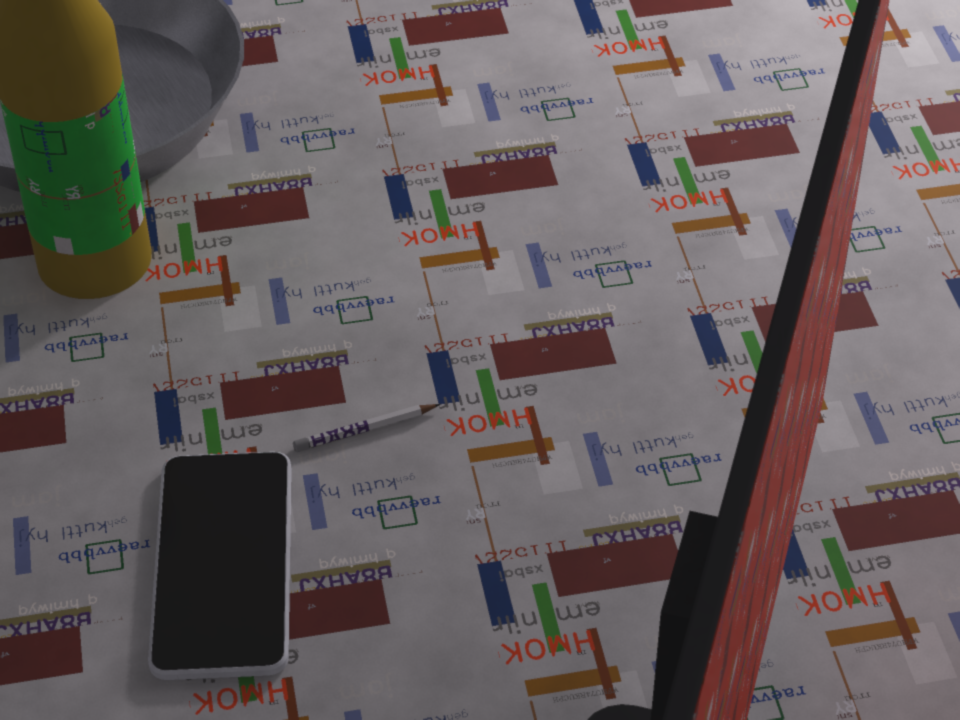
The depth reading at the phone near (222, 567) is 1.20 m.
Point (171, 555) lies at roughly 1.21 m from the camera.
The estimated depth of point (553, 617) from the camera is 1.18 m.
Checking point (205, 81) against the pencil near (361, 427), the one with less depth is the pencil near (361, 427).
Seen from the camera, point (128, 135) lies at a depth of 1.31 m.
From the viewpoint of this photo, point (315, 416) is 1.29 m away.
